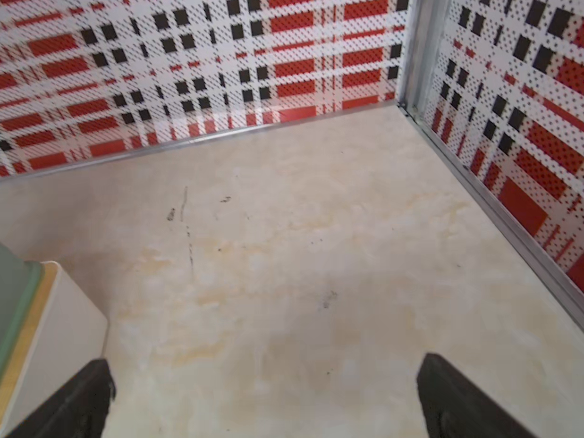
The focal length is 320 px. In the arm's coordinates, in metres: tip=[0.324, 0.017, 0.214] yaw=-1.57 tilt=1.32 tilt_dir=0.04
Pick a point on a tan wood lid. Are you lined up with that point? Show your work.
Tan wood lid: pixel (24, 337)
Going straight down, the gripper lands: below the image
Gap right in the image ≈ -0.187 m
Gap up in the image ≈ 0.073 m
Image right, in the arm's axes = (cos(yaw), sin(yaw)) = (cos(-1.57), sin(-1.57)) = (0.001, -1.000)
Image up, in the arm's axes = (-sin(yaw), cos(yaw)) = (1.000, 0.001)
Move = gap right × image right + gap up × image up = -0.187 × (0.001, -1.000) + 0.073 × (1.000, 0.001) = (0.073, 0.187) m
Goal = tip + move = (0.324, 0.017) + (0.073, 0.187) = (0.397, 0.204) m
Distance to move = √(0.073² + 0.187²) = 0.201 m
Lined up (within 0.02 m)? 0.201 ≥ 0.02, so no
